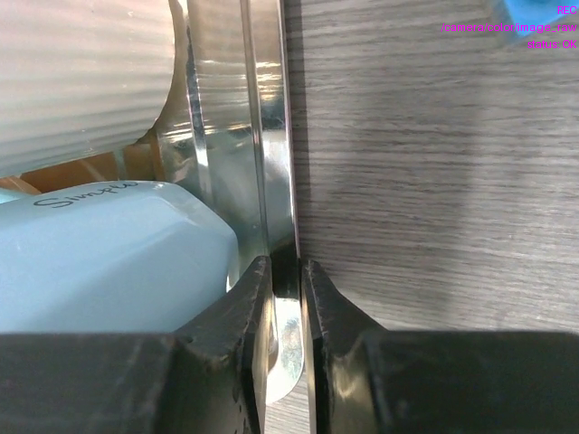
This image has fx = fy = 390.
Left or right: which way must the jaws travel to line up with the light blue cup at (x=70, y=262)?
left
